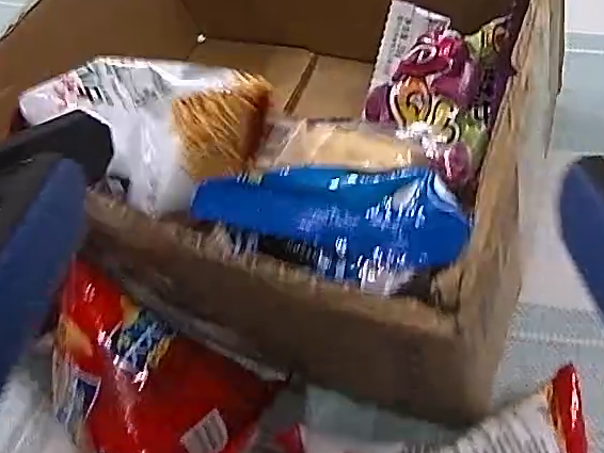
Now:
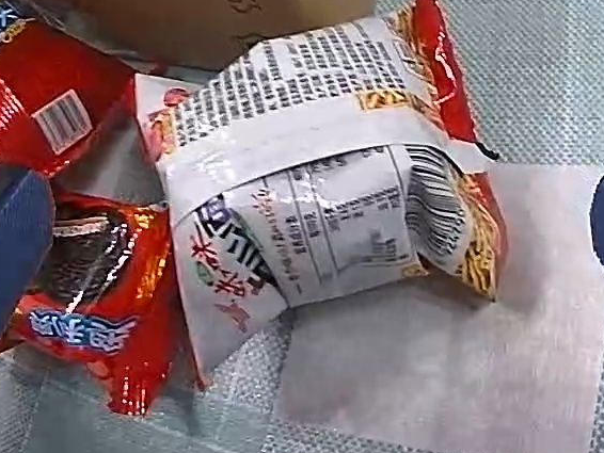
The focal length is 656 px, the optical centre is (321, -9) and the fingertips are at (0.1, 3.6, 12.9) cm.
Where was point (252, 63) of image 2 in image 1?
out of view
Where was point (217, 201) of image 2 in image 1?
out of view
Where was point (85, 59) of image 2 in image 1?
[226, 374]
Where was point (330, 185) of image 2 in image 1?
out of view
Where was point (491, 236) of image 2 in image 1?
out of view
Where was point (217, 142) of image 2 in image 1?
out of view
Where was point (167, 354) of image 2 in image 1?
out of view
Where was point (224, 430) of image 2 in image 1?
out of view
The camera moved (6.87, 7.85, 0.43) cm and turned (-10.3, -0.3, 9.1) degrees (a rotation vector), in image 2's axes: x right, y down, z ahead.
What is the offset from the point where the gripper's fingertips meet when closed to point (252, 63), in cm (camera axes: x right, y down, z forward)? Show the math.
Same point in image 1: out of view, so can't triangulate
Depth: about 15.6 cm
Right of the camera = (x - centre x) * depth / focal length = (252 - 321) * 15.6 / 656 = -1.6 cm
Down from the camera = (y - centre y) * depth / focal length = (63 - (-9)) * 15.6 / 656 = 1.7 cm
Offset = (right, down, depth) - fingertips = (-1.6, 1.7, 15.6) - (0.1, 3.6, 12.9) = (-1.7, -1.9, 2.7) cm
Between the fingers? no
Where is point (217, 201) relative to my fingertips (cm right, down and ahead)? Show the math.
Same point in image 1: out of view, so can't triangulate
Depth: about 13.4 cm
Right of the camera: about -2.2 cm
Down from the camera: about 4.5 cm
Offset = (right, down, depth) - fingertips = (-2.2, 4.5, 13.4) - (0.1, 3.6, 12.9) = (-2.3, 0.9, 0.5) cm
Between the fingers? maybe
